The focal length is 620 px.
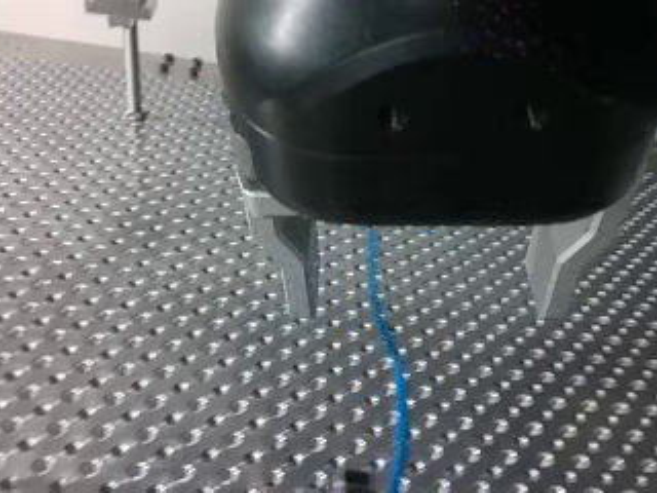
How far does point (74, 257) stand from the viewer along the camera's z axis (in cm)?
40.5

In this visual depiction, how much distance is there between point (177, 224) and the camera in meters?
0.447

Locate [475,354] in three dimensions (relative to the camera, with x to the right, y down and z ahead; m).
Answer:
(0.090, 0.066, 0.378)

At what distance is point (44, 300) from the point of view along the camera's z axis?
368 millimetres

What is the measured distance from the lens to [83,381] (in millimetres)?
324

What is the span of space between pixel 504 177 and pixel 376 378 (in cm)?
26.8

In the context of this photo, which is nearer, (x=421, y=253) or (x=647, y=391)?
(x=647, y=391)

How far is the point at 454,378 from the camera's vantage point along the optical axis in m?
0.359

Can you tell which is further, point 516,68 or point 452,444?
point 452,444

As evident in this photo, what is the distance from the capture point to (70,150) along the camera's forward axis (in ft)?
1.669

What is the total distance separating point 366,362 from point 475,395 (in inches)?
2.56

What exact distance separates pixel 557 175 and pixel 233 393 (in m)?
0.264

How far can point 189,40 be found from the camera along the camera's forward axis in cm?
77.8

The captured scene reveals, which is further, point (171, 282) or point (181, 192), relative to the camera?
point (181, 192)

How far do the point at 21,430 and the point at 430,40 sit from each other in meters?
0.286

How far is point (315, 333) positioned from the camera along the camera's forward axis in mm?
378

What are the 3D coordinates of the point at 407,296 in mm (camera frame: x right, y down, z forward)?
(53, 34, 416)

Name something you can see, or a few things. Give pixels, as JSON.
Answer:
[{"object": "blue cable", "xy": [391, 356]}]
